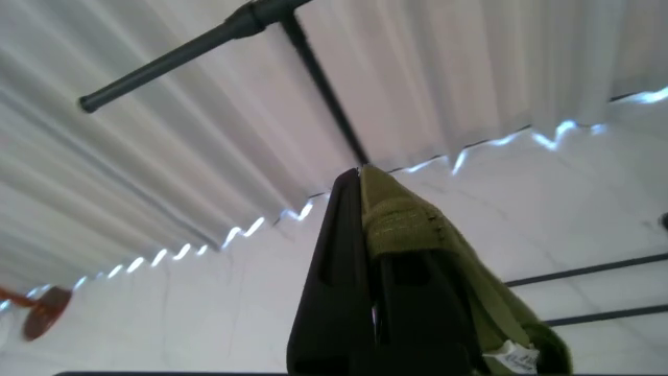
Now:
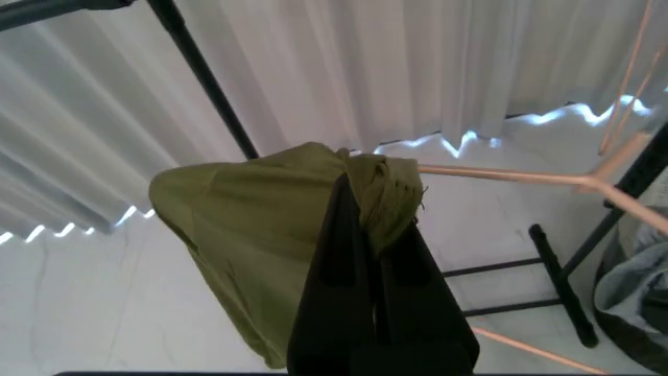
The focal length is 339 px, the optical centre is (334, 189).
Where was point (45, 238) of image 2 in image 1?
[166, 261]
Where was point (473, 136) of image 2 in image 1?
[570, 125]
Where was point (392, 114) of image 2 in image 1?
[476, 114]
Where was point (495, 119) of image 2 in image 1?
[595, 106]
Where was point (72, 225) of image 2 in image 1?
[188, 246]
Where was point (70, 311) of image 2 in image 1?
[191, 323]
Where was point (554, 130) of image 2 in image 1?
out of view
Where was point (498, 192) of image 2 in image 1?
[610, 183]
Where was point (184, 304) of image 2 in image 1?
[287, 314]
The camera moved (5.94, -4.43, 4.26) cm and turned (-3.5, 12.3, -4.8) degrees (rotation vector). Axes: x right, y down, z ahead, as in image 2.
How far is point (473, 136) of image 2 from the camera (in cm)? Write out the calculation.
Match in image 1: (570, 125)
Lens distortion: small
Corrected for the turn = (570, 125) rotated by (3.5, -12.3, 4.8) degrees = (481, 127)
Shift in y = 127 - 136 = -9 px, too small to triangulate
Depth by eye: about 152.6 cm
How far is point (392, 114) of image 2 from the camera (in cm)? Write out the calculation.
Match in image 1: (476, 114)
Lens distortion: small
Corrected for the turn = (476, 114) rotated by (3.5, -12.3, 4.8) degrees = (404, 106)
Shift in x = 404 - 392 = 12 px
Pixels from centre = 404 - 334 = 70 px
Depth = (focal length * move right - pixels from centre * move ahead) / shift = (339 * 5.94 - 70 * 4.26) / 12 = (2013.66 - 298.2) / 12 = 1715.46 / 12 = 143.0 cm
